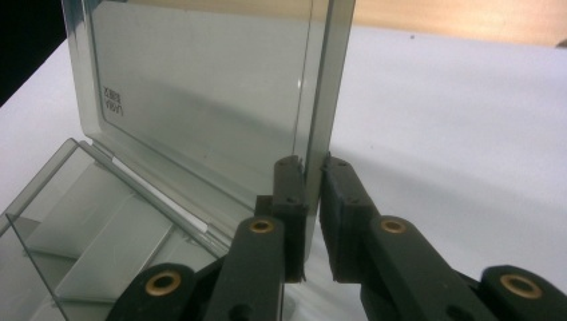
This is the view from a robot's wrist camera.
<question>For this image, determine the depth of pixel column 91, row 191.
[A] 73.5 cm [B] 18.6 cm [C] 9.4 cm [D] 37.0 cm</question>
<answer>B</answer>
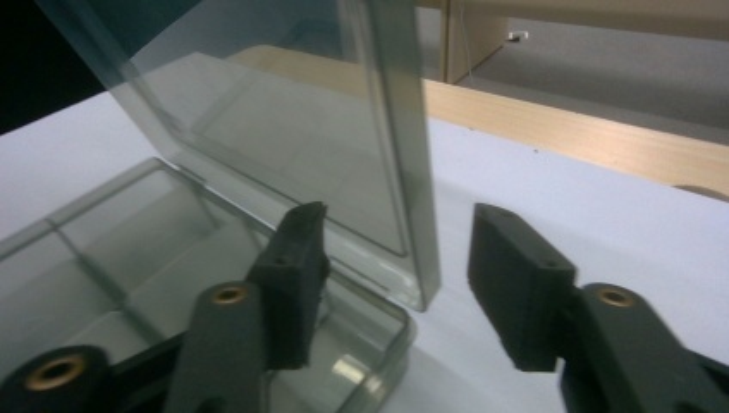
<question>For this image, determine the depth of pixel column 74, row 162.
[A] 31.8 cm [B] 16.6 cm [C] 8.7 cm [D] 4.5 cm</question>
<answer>A</answer>
